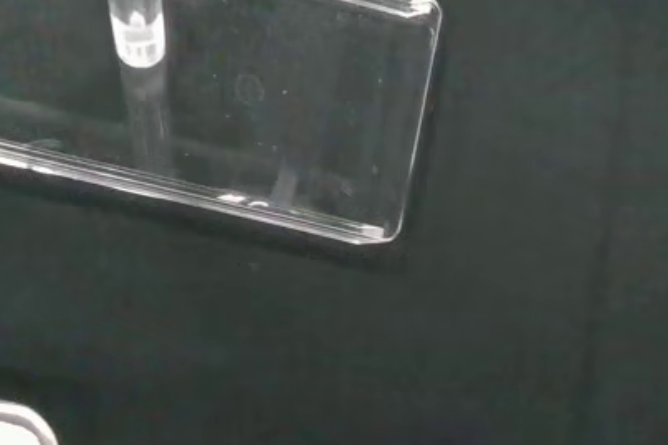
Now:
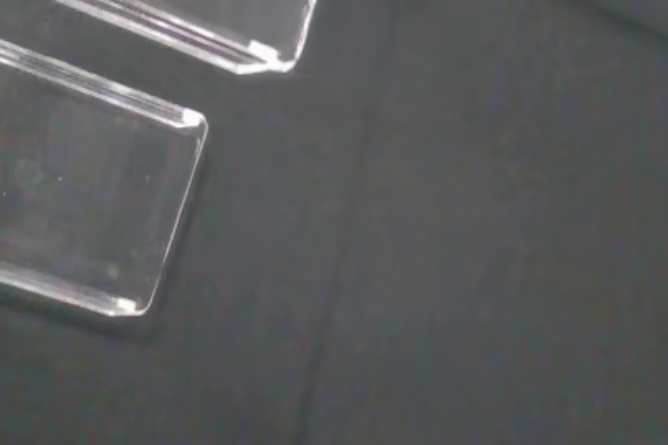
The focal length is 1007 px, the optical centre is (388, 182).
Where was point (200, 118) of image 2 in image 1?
[432, 3]
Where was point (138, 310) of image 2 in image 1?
[385, 237]
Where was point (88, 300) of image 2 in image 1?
[330, 229]
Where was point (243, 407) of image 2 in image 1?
[520, 341]
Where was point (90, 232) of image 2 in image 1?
[323, 151]
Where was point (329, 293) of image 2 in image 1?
[606, 199]
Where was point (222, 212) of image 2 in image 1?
[469, 114]
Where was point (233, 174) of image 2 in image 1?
[477, 68]
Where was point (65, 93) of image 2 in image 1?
out of view
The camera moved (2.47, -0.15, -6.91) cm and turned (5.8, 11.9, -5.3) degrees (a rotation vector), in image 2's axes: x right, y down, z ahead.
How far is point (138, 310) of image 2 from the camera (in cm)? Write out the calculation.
In image 1: (385, 237)
Lens distortion: small
Without the rotation = (385, 237) rotated by (-5.8, -11.9, 5.3) degrees = (161, 332)
Disparity in x = 161 − 138 = 23 px
Pixels from centre = 161 − 388 = -227 px
Depth = (focal length × move right − pixels from centre × move ahead) ÷ disparity = (1007 × 2.47 − (-227) × (-6.91)) ÷ 23 = (2487.29 − 1568.57) ÷ 23 = 918.72 ÷ 23 = 39.9 cm
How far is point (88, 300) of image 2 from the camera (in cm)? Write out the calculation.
In image 1: (330, 229)
Lens distortion: small
Without the rotation = (330, 229) rotated by (-5.8, -11.9, 5.3) degrees = (104, 320)
Disparity in y = 320 − 300 = 20 px
Pixels from centre = 320 − 182 = 138 px
Depth = (focal length × move down − pixels from centre × move ahead) ÷ disparity = (1007 × (-0.15) − 138 × (-6.91)) ÷ 20 = (-151.05 − (-953.58)) ÷ 20 = 802.53 ÷ 20 = 40.1 cm
